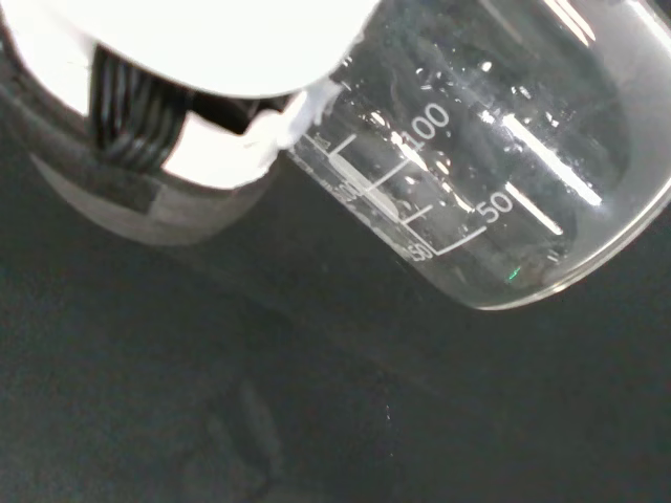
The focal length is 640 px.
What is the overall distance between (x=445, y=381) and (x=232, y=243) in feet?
0.382

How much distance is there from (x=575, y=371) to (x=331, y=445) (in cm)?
12.6

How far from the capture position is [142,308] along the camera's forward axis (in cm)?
26.6

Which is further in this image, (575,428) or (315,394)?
(575,428)

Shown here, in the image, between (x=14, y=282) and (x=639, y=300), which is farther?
(x=639, y=300)

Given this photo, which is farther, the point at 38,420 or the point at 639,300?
the point at 639,300

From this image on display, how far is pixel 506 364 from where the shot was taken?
0.306 m

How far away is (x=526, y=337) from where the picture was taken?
31.0cm

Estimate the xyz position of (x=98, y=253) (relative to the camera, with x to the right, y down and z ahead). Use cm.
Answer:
(-9.9, 0.0, 26.4)

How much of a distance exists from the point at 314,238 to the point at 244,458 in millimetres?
99

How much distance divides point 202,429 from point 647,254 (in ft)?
0.775

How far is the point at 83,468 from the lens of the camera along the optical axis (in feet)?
0.833

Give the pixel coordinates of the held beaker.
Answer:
(493, 157)

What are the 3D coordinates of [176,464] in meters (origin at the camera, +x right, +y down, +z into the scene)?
(-0.066, 0.087, 0.263)

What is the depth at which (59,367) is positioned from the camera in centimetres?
25.6

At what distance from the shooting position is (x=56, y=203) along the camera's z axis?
262 mm

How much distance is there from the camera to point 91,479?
25.4 cm

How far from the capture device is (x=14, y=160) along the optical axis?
26.0 cm
